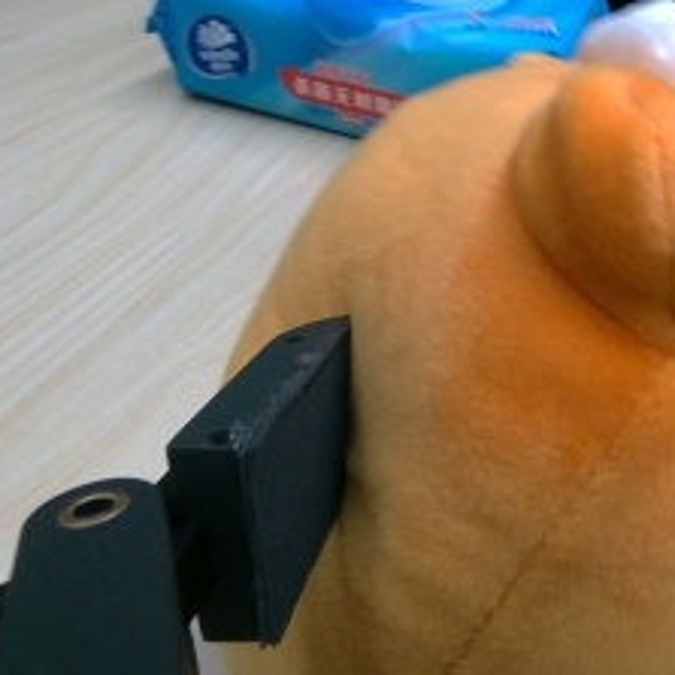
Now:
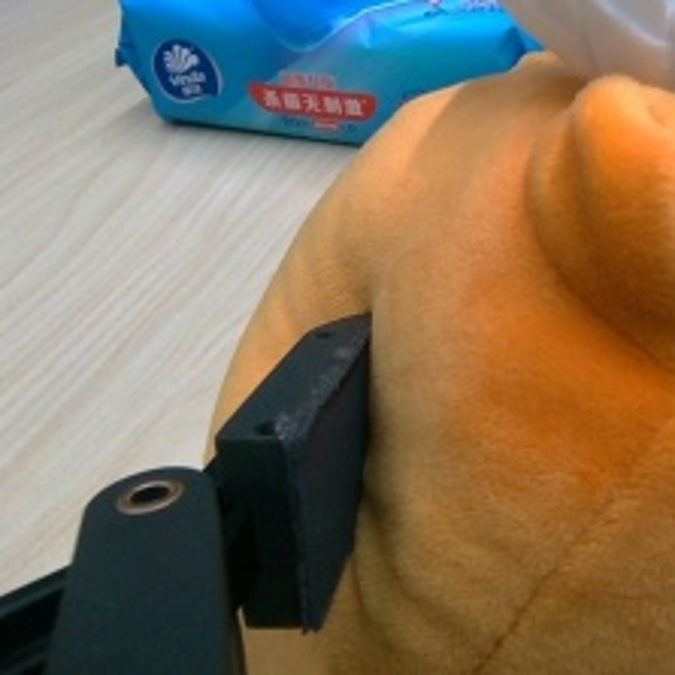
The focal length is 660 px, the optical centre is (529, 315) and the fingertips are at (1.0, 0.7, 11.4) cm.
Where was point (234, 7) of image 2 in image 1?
out of view
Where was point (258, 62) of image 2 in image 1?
[295, 48]
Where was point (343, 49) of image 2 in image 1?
[384, 49]
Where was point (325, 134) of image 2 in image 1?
[347, 128]
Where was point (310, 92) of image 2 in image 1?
[342, 84]
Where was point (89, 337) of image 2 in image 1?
[100, 293]
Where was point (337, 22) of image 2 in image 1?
[381, 22]
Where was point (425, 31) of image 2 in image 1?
[465, 43]
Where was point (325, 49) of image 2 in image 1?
[366, 46]
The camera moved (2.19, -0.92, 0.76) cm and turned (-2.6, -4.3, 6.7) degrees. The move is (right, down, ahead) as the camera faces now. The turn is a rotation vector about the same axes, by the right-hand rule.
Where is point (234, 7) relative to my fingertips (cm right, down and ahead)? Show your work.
In image 1: out of view, so can't triangulate
Depth by eye ≈ 27.8 cm
Right of the camera ≈ -12.6 cm
Down from the camera ≈ -13.1 cm
Offset = (right, down, depth) − fingertips = (-12.6, -13.1, 27.8) − (1.0, 0.7, 11.4) = (-13.6, -13.8, 16.4) cm
Between the fingers? no
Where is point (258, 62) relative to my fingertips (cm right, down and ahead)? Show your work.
In image 1: (295, 48)
Lens distortion: small
Without the rotation = (295, 48) rotated by (2.6, 4.3, -6.7) degrees = (315, 46)
Disparity in x = 315 − 258 = 57 px
Pixels from centre = 315 − 529 = -214 px
Depth = (focal length × move right − pixels from centre × move ahead) ÷ disparity = (660 × 2.19 − (-214) × 0.76) ÷ 57 = (1445.4 − (-162.64)) ÷ 57 = 1608.04 ÷ 57 = 28.2 cm
Right of the camera ≈ -11.7 cm
Down from the camera ≈ -10.9 cm
Offset = (right, down, depth) − fingertips = (-11.7, -10.9, 28.2) − (1.0, 0.7, 11.4) = (-12.7, -11.6, 16.8) cm
Between the fingers? no
